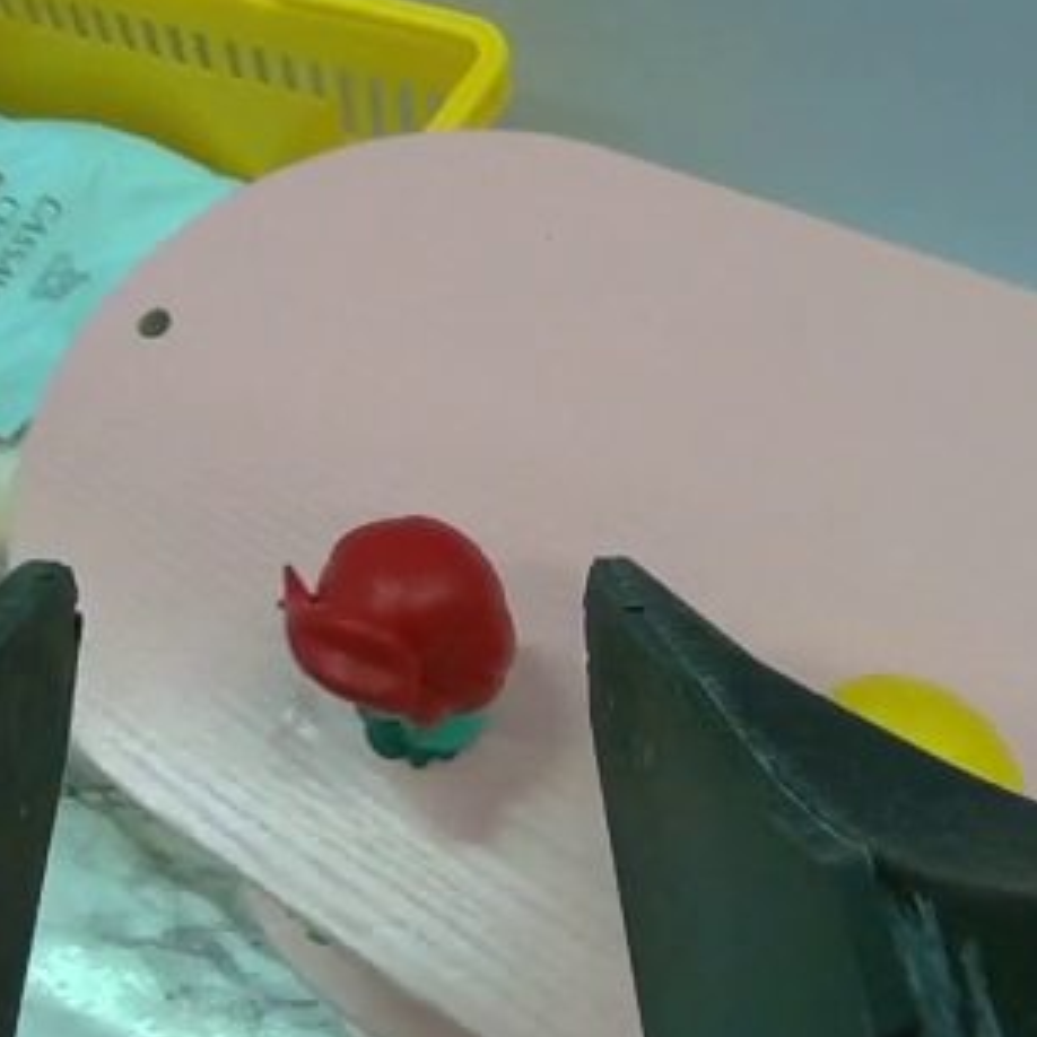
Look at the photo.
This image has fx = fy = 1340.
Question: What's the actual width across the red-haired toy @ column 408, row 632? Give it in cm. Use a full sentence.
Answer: Width-wise, the red-haired toy @ column 408, row 632 comes in at 3.3 cm.

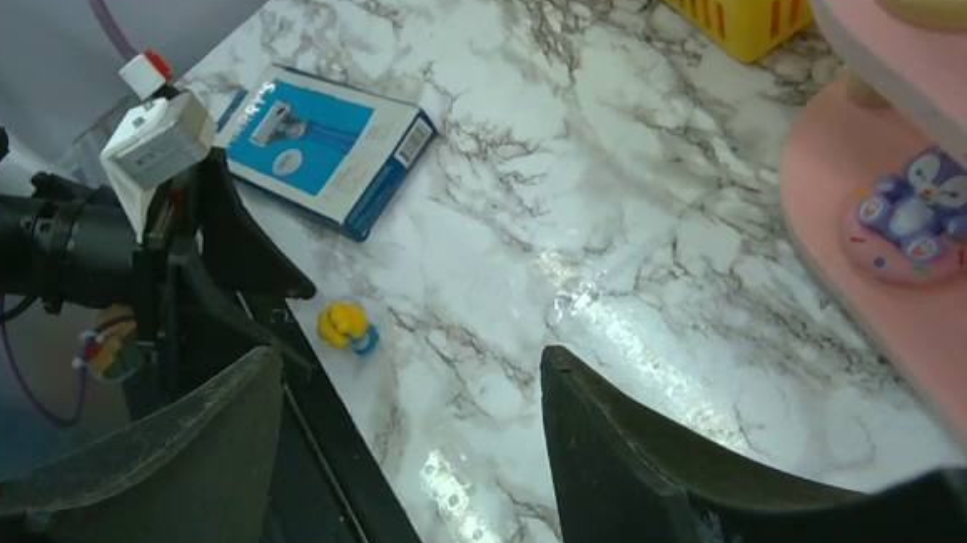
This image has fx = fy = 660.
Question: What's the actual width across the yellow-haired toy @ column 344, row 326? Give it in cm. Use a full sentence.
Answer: Width-wise, the yellow-haired toy @ column 344, row 326 comes in at 3.0 cm.

